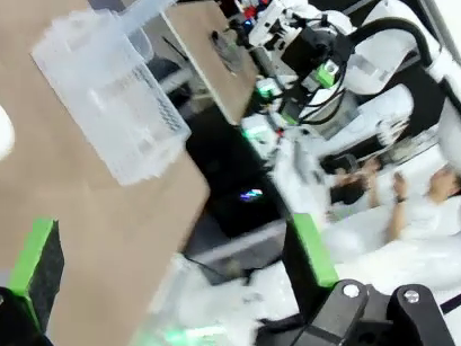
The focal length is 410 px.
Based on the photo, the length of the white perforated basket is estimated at 29.9 cm.
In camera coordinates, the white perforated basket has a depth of 61.3 cm.
